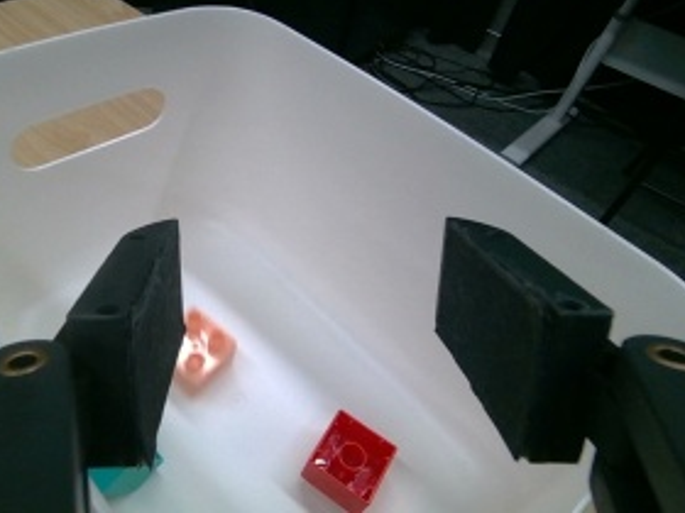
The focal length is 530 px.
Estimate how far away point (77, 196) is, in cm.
27.6
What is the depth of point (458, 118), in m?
1.714
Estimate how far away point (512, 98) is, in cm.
183.7
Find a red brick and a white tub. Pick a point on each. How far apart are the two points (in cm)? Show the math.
Red brick: at (348, 460), depth ≈ 24.4 cm
White tub: at (262, 157), depth ≈ 30.3 cm
Difference across the image ≈ 15.2 cm
Depth difference = 30.3 - 24.4 = 5.9 cm
Total distance = √(difference across the image² + depth difference²) = √(15.2² + 5.9²) = 16.3 cm
